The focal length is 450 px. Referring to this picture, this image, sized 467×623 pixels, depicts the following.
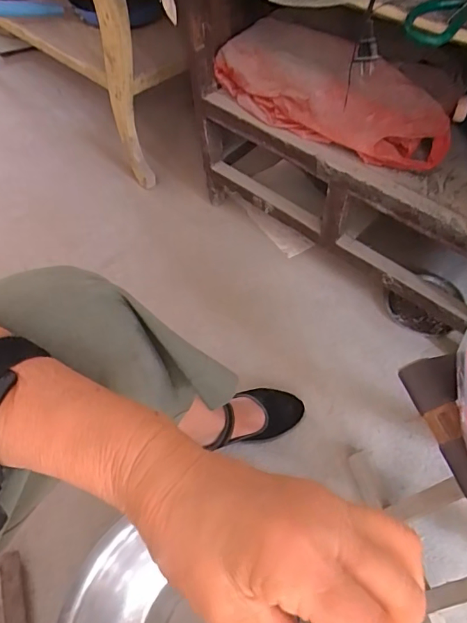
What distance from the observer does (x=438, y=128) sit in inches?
25.31

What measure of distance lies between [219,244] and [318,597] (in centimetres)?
80.9

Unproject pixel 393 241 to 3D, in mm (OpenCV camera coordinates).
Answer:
(328, -143, 924)

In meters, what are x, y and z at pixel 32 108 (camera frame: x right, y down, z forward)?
(-0.603, -0.611, 1.359)

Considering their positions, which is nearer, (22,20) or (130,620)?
(130,620)

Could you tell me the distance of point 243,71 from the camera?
29.89 inches

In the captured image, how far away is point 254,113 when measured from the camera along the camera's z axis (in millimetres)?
765

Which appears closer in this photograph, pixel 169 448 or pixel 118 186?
pixel 169 448

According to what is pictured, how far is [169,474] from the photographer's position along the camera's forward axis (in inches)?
7.69

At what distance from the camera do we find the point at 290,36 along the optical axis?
0.73m

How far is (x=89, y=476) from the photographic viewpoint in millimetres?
205

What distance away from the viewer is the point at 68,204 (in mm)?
1059

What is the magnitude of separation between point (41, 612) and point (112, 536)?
183 mm

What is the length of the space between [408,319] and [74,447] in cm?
75.2

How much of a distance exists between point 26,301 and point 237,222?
0.73m

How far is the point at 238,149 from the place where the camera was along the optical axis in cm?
96.4

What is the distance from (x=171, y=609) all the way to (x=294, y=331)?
0.46 m

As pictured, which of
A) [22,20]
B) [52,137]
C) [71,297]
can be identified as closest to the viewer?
[71,297]

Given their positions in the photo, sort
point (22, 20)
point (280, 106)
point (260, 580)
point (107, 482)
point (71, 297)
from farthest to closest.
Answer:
point (22, 20)
point (280, 106)
point (71, 297)
point (107, 482)
point (260, 580)

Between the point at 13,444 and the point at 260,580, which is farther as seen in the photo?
the point at 13,444

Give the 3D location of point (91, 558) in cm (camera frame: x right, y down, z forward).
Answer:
(-16.7, 28.9, 53.0)

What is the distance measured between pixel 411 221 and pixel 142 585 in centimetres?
62.0

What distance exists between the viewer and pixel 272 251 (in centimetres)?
93.3
